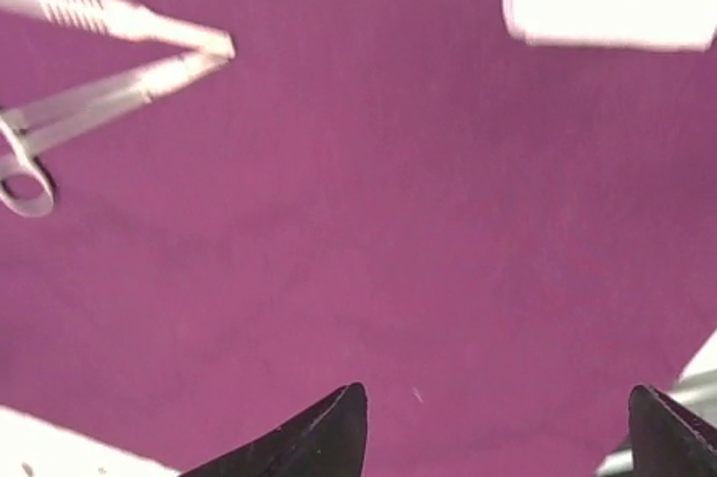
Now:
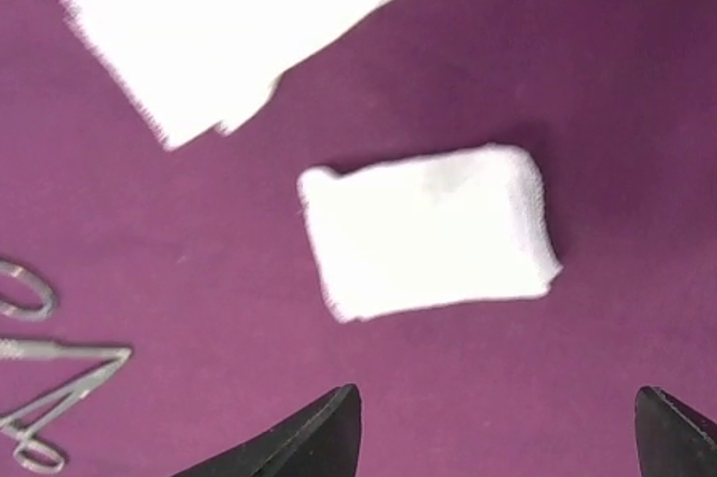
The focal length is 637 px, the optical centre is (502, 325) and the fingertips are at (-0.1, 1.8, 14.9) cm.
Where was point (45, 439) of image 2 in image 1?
[50, 160]
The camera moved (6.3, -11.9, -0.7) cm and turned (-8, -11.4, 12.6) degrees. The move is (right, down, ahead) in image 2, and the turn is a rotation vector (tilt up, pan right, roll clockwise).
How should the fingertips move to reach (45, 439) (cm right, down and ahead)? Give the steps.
Same point in image 1: (50, 160)
Lens distortion: small
With the camera's turn undone = (50, 160) rotated by (8, 11.4, -12.6) degrees = (176, 170)
Shift in y = 170 − 439 = -269 px
Pixels from centre = 170 − 325 = -155 px
Depth = (focal length × move down − pixels from centre × move ahead) / shift = (637 × (-11.9) − (-155) × (-0.7)) / (-269) = (-7580.3 − 108.5) / (-269) = -7688.8 / (-269) = 28.6 cm
Right of the camera ≈ -20.9 cm
Down from the camera ≈ 5.2 cm
Offset = (right, down, depth) − fingertips = (-20.9, 5.2, 28.6) − (-0.1, 1.8, 14.9) = (-20.8, 3.4, 13.7) cm
Would closing now pinch that exact spot? no
